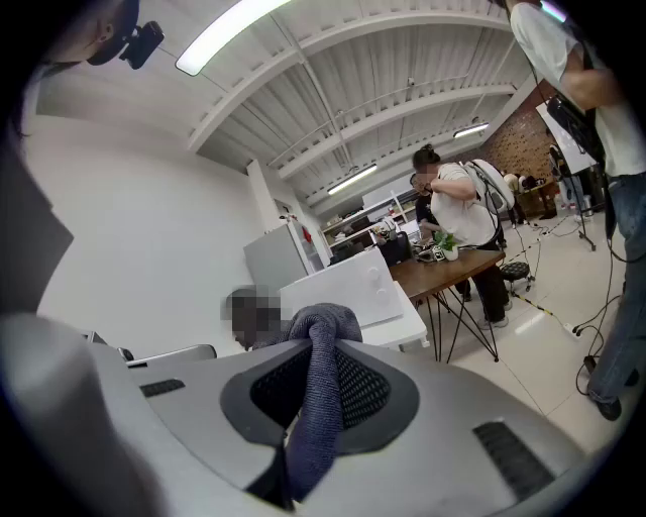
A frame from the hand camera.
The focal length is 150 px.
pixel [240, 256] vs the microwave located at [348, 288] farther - pixel [240, 256]
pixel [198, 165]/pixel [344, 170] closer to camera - pixel [198, 165]
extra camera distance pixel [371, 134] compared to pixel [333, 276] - 1.83 m
